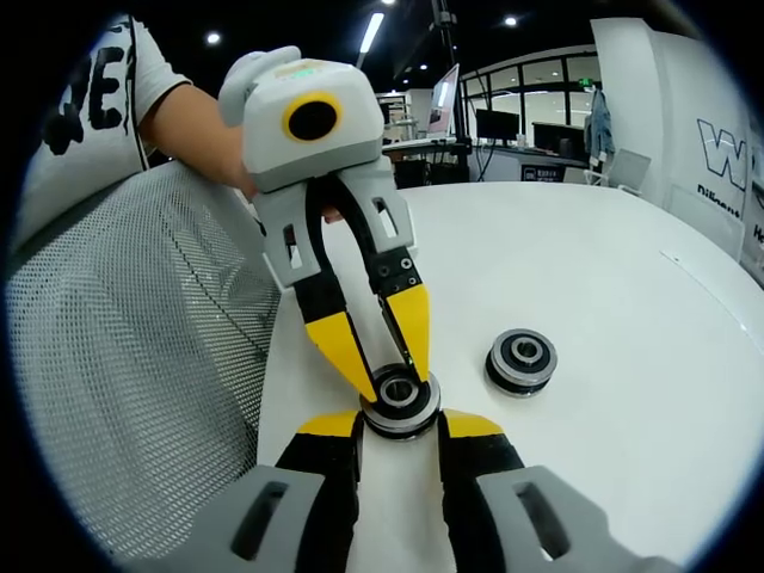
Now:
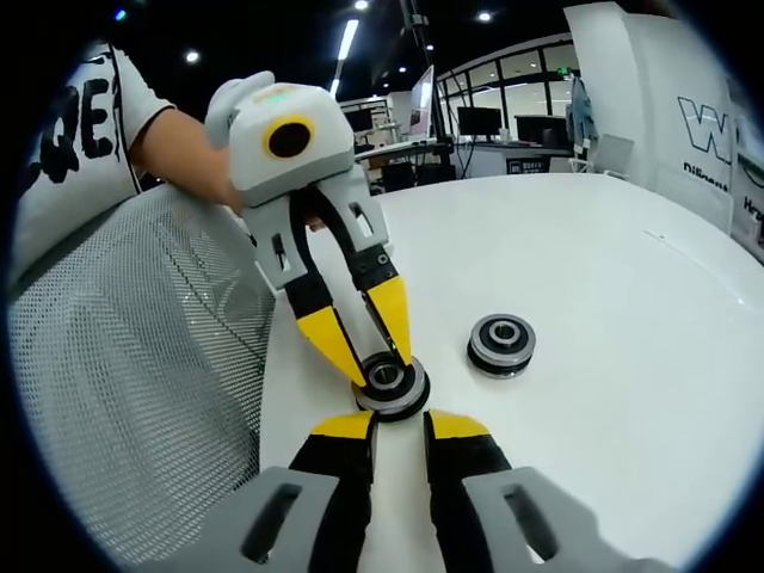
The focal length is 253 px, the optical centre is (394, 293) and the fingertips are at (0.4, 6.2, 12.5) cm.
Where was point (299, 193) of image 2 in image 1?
[317, 182]
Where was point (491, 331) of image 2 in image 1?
[513, 347]
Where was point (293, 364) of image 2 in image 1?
[296, 367]
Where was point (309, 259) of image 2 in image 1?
[324, 256]
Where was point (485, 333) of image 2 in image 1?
[506, 349]
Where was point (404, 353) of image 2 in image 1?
[420, 369]
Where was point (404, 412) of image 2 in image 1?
[417, 430]
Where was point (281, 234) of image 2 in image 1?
[294, 225]
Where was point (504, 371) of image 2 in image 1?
[522, 390]
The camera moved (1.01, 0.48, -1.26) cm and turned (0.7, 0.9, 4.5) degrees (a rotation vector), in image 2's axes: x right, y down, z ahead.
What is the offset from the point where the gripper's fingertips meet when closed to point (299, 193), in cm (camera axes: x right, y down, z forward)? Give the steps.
In image 1: (317, 182)
Lens distortion: too large to triangulate
Depth by eye ≈ 14.4 cm
Right of the camera ≈ -6.1 cm
Down from the camera ≈ -6.3 cm
Offset = (right, down, depth) − fingertips = (-6.1, -6.3, 14.4) − (0.4, 6.2, 12.5) = (-6.5, -12.5, 1.9) cm
Would closing now pinch that exact spot? no
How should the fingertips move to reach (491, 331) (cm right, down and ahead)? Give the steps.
In image 1: (513, 347)
Lens distortion: too large to triangulate
Depth by eye ≈ 14.6 cm
Right of the camera ≈ 5.9 cm
Down from the camera ≈ 2.3 cm
Offset = (right, down, depth) − fingertips = (5.9, 2.3, 14.6) − (0.4, 6.2, 12.5) = (5.5, -3.9, 2.1) cm
Would closing now pinch that exact spot? no
